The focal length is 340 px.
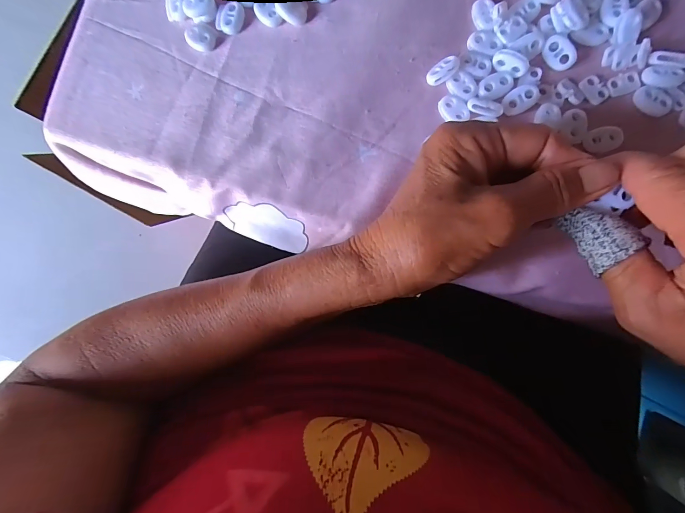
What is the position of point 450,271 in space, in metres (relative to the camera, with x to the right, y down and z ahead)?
(0.050, 0.007, 0.158)

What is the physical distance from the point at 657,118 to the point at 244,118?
265mm

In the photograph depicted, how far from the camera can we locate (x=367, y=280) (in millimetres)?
164

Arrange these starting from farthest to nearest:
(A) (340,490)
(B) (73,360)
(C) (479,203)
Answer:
(B) (73,360)
(C) (479,203)
(A) (340,490)

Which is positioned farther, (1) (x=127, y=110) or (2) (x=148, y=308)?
(1) (x=127, y=110)

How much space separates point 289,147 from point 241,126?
38mm

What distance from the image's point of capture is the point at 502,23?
22.1 cm

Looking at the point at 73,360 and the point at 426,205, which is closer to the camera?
the point at 426,205

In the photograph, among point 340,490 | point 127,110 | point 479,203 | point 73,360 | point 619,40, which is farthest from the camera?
point 127,110

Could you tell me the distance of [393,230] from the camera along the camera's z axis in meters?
0.159

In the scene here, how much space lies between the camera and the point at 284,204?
0.778ft

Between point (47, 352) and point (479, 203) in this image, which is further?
point (47, 352)

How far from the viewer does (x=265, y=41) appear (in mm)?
242

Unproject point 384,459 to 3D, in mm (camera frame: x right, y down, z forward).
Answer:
(15, 75, 126)

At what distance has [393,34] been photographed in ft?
0.763

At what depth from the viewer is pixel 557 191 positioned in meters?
0.158

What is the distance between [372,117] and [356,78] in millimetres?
29

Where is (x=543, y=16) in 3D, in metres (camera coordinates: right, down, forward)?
(0.130, -0.155, 0.223)

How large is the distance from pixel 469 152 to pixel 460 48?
11.1 cm

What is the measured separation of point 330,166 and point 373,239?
0.289ft

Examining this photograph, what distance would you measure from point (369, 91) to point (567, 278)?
0.571 feet

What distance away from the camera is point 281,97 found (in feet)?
0.784

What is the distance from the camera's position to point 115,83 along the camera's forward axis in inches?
9.74
